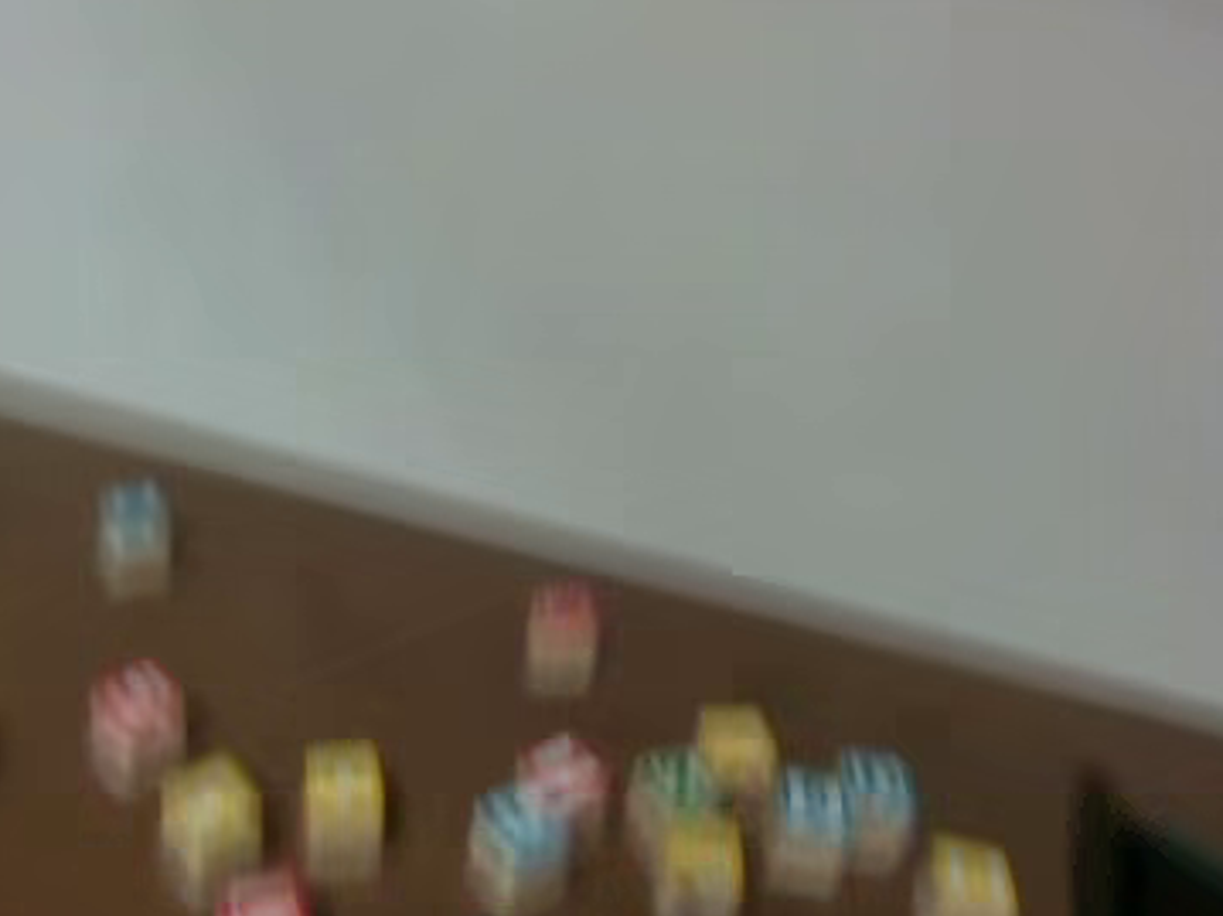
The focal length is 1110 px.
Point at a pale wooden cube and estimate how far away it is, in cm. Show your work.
Pixel: (965, 887)
Endpoints: (914, 905), (1016, 905)
Size in pixels = 1016 - 914 = 102 px
Real size ≈ 4.0 cm
Depth = focal length * real size / size in pixels = 1110 * 4.0 / 102 = 43.5 cm
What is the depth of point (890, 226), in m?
0.545
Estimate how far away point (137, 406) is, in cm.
71.6
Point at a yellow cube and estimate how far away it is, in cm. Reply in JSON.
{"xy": [737, 750], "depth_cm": 50.7}
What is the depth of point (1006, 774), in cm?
56.1
